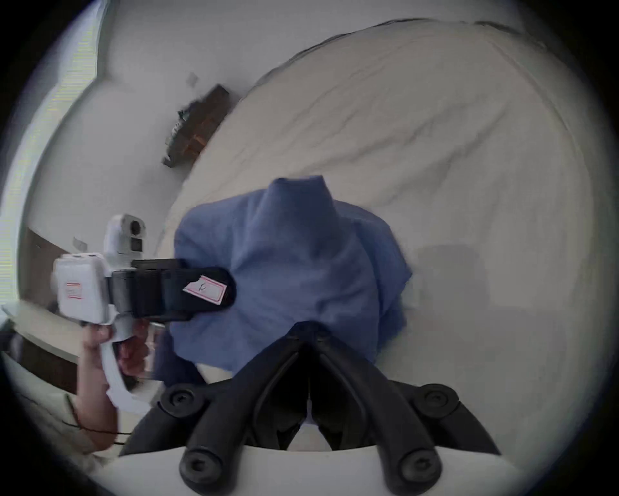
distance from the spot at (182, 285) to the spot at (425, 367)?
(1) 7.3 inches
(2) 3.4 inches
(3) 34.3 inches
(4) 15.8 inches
(1)
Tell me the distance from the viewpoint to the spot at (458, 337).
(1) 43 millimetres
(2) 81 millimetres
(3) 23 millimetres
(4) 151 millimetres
(2)
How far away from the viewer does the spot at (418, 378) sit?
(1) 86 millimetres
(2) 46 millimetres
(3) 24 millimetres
(1)
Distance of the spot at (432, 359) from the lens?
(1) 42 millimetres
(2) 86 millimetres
(2)
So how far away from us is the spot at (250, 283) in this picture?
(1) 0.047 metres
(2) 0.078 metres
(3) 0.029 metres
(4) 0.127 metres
(4)
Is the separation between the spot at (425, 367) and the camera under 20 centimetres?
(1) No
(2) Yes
(2)
